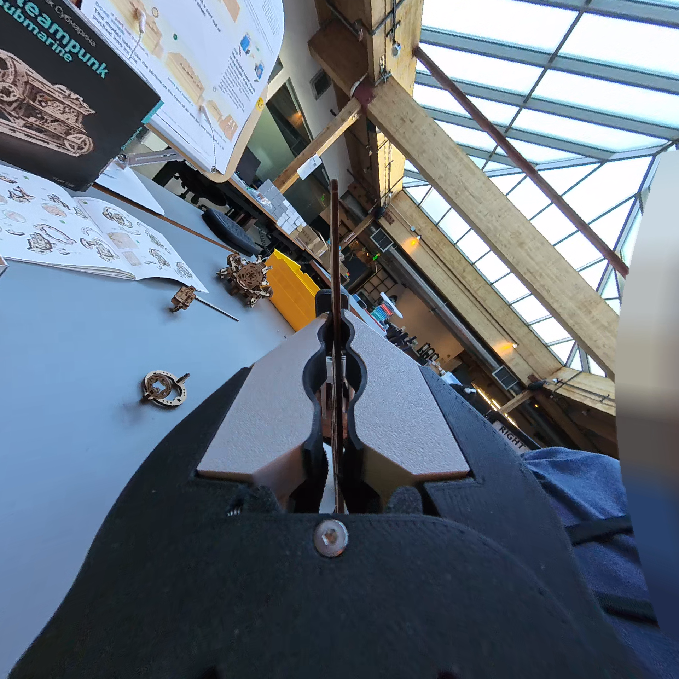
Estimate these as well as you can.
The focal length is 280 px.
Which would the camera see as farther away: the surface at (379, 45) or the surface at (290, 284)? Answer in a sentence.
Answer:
Comparing the surface at (379, 45) with the surface at (290, 284), the object at greater depth is the surface at (379, 45).
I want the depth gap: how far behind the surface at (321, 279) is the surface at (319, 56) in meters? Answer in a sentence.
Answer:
The surface at (319, 56) is more remote from the camera than the surface at (321, 279) by 2.46m.
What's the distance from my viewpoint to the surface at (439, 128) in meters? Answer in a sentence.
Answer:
The picture puts the surface at (439, 128) at a depth of 4.30m.
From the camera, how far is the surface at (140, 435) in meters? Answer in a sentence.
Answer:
The surface at (140, 435) has a depth from the camera of 0.22m.
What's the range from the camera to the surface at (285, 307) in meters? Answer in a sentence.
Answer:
The scene depth at the surface at (285, 307) is 0.76m.
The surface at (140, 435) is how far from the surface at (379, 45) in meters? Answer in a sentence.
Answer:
The vector from the surface at (379, 45) to the surface at (140, 435) has a length of 5.42m.
